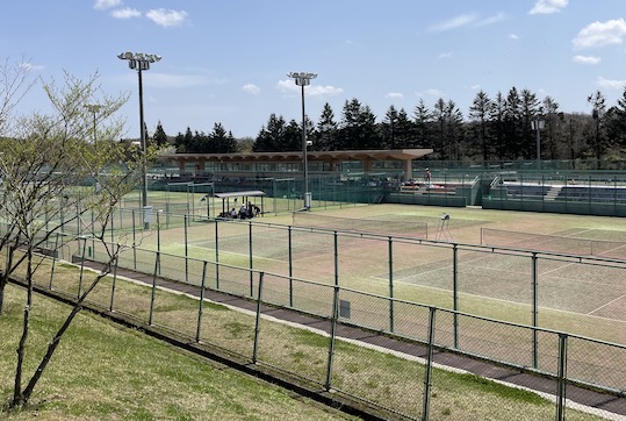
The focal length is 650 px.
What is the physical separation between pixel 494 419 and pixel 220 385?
194 inches

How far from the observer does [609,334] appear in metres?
16.7

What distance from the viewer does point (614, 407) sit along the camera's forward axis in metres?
11.4

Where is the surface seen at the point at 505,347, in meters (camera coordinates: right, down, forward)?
(4.51, 3.19, 15.06)

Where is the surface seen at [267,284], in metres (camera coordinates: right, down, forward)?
(-1.59, 2.59, 22.88)

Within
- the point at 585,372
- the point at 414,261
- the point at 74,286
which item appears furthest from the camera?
the point at 414,261

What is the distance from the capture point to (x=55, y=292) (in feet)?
70.1

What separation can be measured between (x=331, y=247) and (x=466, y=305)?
1294 cm

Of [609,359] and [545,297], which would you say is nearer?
[609,359]

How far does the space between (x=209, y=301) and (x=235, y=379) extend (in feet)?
24.3

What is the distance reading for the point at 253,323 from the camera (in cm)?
1694

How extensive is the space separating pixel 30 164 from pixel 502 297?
1489 centimetres

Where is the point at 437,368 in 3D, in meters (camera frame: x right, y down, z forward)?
(2.55, 3.23, 13.27)

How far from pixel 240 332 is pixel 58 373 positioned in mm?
5624

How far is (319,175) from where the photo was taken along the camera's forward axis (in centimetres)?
7288

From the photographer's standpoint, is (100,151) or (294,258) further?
(294,258)

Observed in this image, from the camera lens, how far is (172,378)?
12.0 m

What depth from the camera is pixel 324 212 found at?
54544 mm

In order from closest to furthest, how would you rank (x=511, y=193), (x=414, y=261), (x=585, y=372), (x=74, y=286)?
1. (x=585, y=372)
2. (x=74, y=286)
3. (x=414, y=261)
4. (x=511, y=193)

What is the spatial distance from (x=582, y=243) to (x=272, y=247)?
1562 cm

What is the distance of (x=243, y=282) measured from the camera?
76.9 feet

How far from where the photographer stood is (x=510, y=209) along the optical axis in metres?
54.8

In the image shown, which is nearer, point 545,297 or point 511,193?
point 545,297
